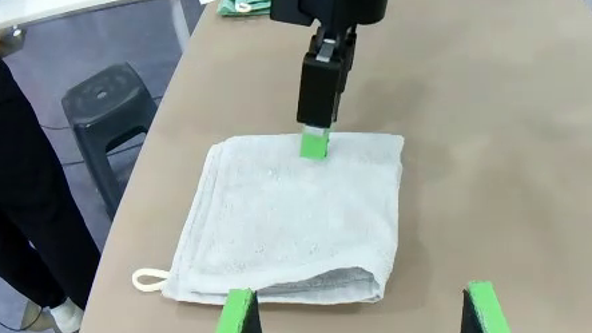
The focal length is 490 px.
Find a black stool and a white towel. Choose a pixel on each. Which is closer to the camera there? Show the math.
Black stool: at (111, 107), depth: about 130.1 cm
White towel: at (291, 228), depth: about 41.7 cm
Comparison: 41.7 < 130.1
Answer: white towel
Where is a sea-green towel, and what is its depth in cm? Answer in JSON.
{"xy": [250, 0], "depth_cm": 67.5}
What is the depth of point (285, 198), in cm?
44.1
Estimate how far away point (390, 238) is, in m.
0.397
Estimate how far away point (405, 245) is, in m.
0.402
